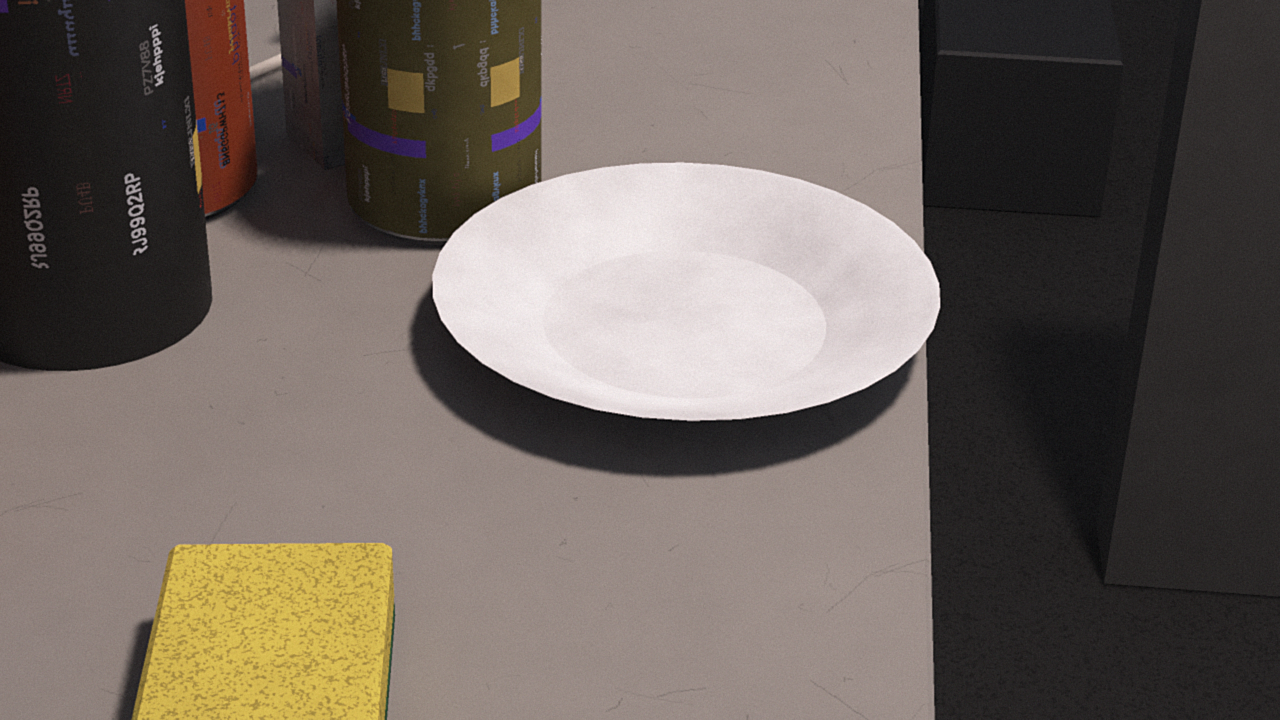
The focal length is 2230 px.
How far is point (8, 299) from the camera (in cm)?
73.6
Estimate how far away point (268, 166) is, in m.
0.88
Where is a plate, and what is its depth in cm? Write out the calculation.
Pixel: (686, 291)
Edge pixels: (433, 292), (938, 292)
Apparent size = 938 - 433 = 505 px
Real size ≈ 17.3 cm
Depth = focal length · real size / apparent size = 2230 · 17.3 / 505 = 76.4 cm
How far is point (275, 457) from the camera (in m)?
0.71
